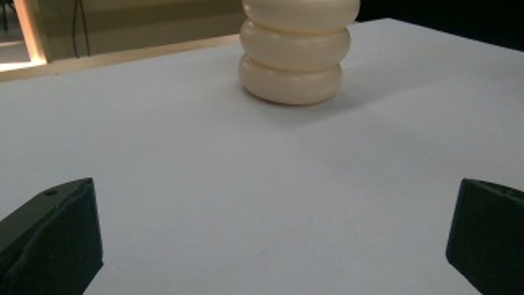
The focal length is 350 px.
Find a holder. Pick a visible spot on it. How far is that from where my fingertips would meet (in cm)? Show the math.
Where the fingertips would meet: at (267, 190), depth ~ 11.2 cm
Holder: at (298, 44), depth ~ 29.8 cm
Ahead = object depth - fingertip depth = 29.8 - 11.2 = 18.6 cm
Right of the fingertips ~ 4.3 cm
Down from the fingertips ~ -12.0 cm
Straight-line distance = sqrt(ahead**2 + right**2 + down**2) = sqrt(18.6**2 + 4.3**2 + (-12.0)**2) = 22.5 cm
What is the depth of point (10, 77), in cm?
39.2
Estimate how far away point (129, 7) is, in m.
1.451
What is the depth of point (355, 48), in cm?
49.8
